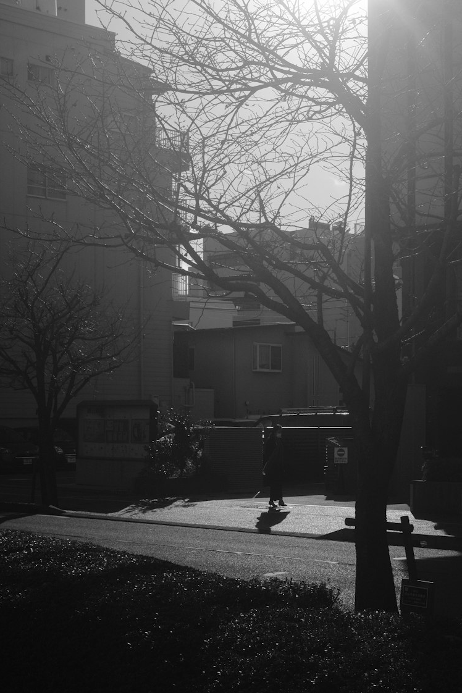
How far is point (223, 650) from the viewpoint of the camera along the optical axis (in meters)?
4.59

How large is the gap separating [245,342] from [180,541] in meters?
38.5

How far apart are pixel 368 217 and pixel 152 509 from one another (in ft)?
56.2

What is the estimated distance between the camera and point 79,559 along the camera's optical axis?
6463mm

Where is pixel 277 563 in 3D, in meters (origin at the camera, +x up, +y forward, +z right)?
(-3.02, 14.35, 0.65)

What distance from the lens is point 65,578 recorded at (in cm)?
576

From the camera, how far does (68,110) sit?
28.3 feet

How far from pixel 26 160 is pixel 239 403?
47.9 meters

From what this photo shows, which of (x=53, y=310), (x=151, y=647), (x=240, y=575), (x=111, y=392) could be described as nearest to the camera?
(x=151, y=647)

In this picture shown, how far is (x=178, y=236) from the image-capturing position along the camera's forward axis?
23.8 ft

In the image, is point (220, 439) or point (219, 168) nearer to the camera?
point (219, 168)

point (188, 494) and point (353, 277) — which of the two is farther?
point (188, 494)

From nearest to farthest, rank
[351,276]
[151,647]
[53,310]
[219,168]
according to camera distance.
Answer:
[151,647], [219,168], [351,276], [53,310]

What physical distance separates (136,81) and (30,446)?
30.5 metres

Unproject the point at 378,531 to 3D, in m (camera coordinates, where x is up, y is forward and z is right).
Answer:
(-1.22, 6.82, 0.97)

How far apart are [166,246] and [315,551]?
9.17 meters

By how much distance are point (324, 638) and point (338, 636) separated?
0.25 feet

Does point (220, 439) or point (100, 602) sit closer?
point (100, 602)

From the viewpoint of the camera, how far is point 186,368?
55.7 metres

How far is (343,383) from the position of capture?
22.9ft

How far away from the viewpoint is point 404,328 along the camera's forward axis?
6625 millimetres

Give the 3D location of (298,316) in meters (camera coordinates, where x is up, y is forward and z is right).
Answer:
(0.21, 7.21, 0.47)

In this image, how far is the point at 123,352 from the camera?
49.0m
